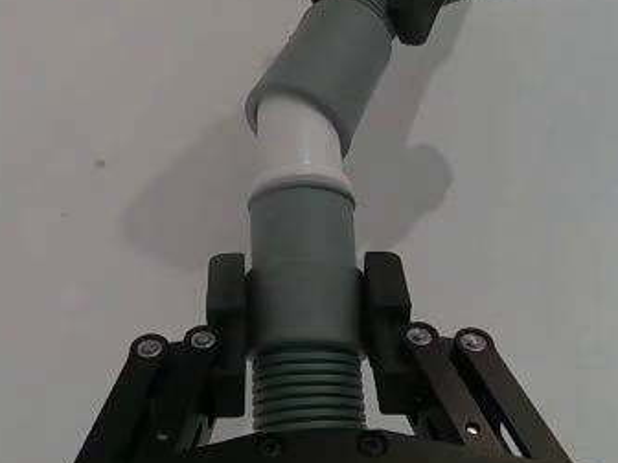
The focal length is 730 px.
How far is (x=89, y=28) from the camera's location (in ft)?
1.298

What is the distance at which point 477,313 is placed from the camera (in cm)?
27.0

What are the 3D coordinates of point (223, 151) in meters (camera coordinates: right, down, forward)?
(-0.039, -0.037, 0.330)

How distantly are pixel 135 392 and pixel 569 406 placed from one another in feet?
0.538

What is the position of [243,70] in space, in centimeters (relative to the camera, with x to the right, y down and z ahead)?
(-3.3, -8.2, 36.4)

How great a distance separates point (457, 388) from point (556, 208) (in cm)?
18.1

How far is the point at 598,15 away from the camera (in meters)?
0.372

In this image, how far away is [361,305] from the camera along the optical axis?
161 mm

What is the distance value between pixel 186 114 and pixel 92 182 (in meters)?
0.057

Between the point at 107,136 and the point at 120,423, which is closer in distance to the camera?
the point at 120,423

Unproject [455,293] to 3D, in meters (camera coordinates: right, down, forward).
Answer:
(0.055, 0.023, 0.276)

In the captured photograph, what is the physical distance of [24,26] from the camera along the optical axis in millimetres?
400

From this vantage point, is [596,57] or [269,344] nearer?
[269,344]

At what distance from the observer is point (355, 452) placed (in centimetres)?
11.1

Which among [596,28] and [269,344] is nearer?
[269,344]

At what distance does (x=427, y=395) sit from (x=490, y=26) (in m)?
0.278

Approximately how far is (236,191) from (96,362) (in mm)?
94

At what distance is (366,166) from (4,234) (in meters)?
0.159

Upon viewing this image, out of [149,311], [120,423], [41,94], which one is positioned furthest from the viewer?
[41,94]

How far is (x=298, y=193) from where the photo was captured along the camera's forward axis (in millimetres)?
166

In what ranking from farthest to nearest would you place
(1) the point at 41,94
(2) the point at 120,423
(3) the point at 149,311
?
1. (1) the point at 41,94
2. (3) the point at 149,311
3. (2) the point at 120,423

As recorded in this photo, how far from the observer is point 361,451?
11.2 centimetres

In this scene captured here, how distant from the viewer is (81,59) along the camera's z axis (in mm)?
379
